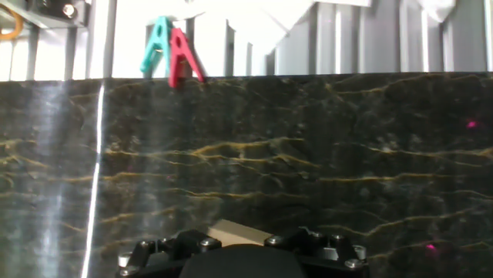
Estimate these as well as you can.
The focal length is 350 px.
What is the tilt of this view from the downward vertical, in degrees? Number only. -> 7
